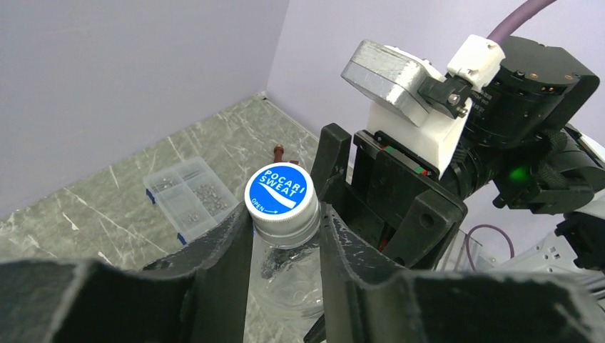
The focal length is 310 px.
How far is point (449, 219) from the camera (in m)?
0.152
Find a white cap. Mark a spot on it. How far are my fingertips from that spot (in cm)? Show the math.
Where the fingertips would meet: at (289, 209), depth ≈ 14.9 cm
White cap: at (280, 198), depth ≈ 12.6 cm
Forward = object depth − fingertip depth = 12.6 − 14.9 = -2.3 cm
Right of the fingertips ≈ -0.2 cm
Down from the fingertips ≈ -0.7 cm
Total distance = √(forward² + right² + down²) = √((-2.3)² + (-0.2)² + (-0.7)²) = 2.4 cm
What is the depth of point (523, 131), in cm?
20.0
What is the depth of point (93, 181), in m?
0.627
